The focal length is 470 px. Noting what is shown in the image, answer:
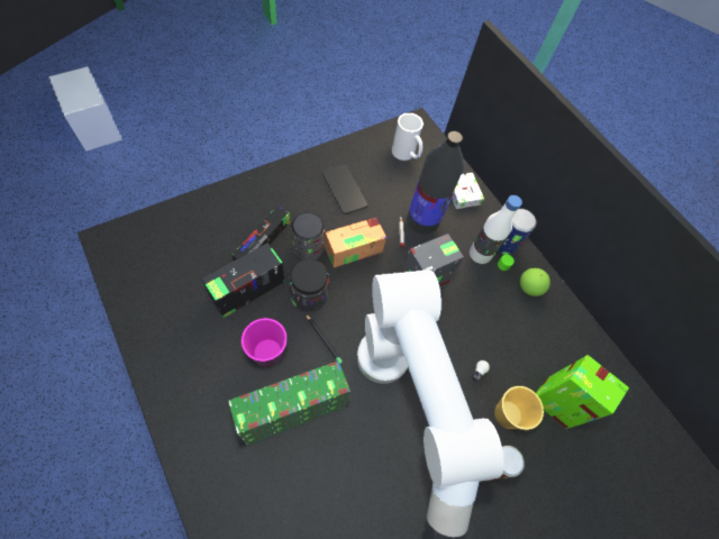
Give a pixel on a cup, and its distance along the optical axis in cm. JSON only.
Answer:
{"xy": [519, 409], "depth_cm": 102.7}

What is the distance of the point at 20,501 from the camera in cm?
166.3

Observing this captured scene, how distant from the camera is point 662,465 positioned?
1005 mm

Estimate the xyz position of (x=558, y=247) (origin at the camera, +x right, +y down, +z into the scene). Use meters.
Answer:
(0.587, -0.065, 1.377)

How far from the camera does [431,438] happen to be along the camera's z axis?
715 millimetres

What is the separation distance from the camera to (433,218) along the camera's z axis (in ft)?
3.799

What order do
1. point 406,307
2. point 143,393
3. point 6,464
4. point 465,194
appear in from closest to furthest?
point 406,307
point 143,393
point 465,194
point 6,464

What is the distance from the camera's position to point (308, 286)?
1003mm

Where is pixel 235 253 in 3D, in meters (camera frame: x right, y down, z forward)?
(-0.291, -0.038, 1.096)

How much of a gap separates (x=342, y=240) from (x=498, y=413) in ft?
1.689

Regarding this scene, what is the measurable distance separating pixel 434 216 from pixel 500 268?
0.224 m

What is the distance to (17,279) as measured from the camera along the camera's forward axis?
6.694ft

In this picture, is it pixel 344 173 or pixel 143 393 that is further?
pixel 344 173

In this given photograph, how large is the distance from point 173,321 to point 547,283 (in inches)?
34.50

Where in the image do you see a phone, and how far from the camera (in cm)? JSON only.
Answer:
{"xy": [345, 189], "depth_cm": 125.5}

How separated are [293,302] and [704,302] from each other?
92.1cm

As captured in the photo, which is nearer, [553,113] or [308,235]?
[308,235]

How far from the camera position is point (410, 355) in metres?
0.750

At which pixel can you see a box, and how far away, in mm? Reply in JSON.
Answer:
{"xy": [467, 192], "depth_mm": 1260}

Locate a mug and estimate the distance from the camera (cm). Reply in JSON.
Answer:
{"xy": [408, 138], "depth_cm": 125.5}

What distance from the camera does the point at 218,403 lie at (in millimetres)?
979
